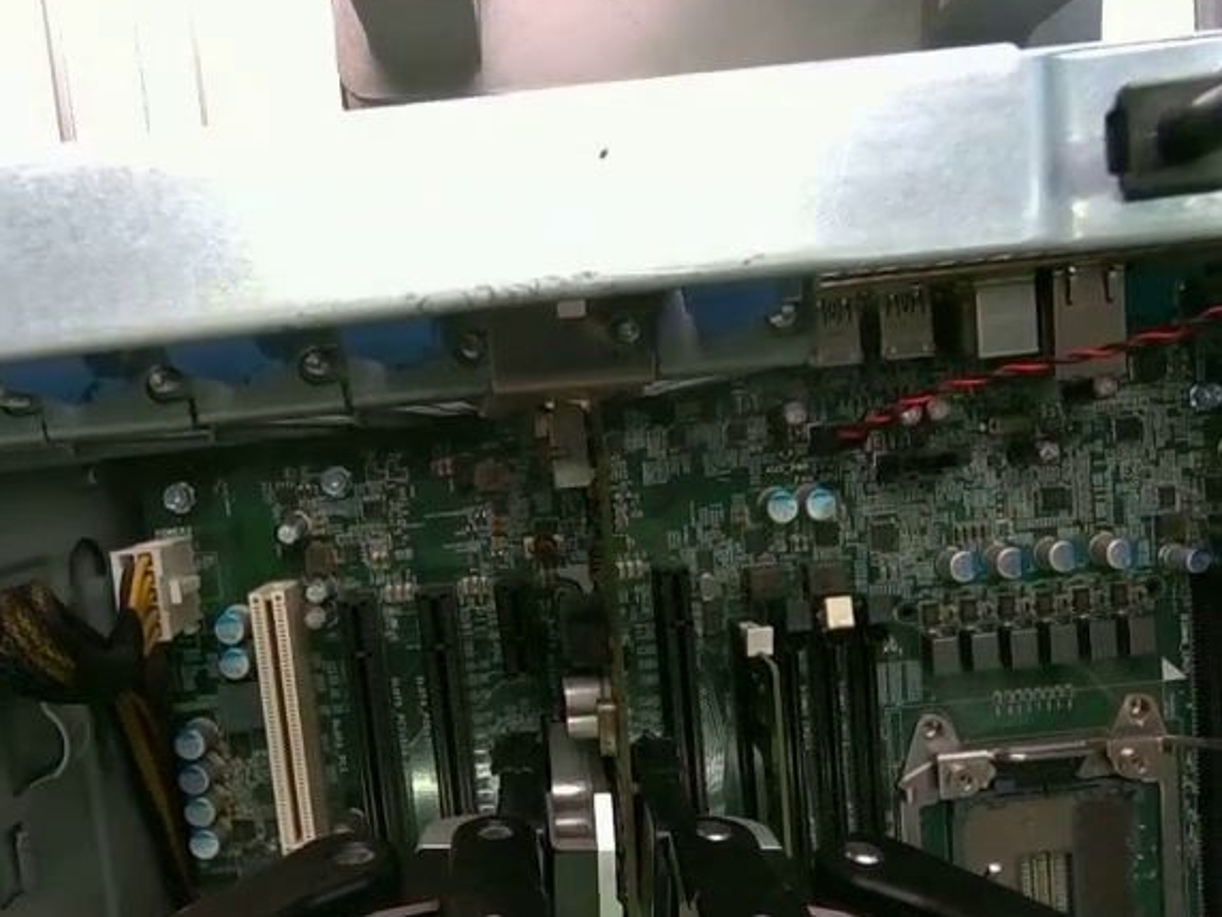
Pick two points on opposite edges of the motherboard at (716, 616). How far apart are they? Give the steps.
Real size ≈ 26.6 cm
Endpoints: (206, 616), (1201, 616)
Size in the image = 1201 - 206 = 995 px
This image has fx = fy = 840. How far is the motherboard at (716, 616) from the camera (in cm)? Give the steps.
Distance = focal length * real size / size in the image = 840 * 26.6 / 995 = 22.5 cm
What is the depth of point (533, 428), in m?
0.220
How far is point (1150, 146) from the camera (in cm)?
6.9
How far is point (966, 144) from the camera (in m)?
0.068
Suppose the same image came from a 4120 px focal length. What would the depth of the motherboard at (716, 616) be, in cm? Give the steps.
Distance = focal length * real size / size in the image = 4120 * 26.6 / 995 = 110.1 cm
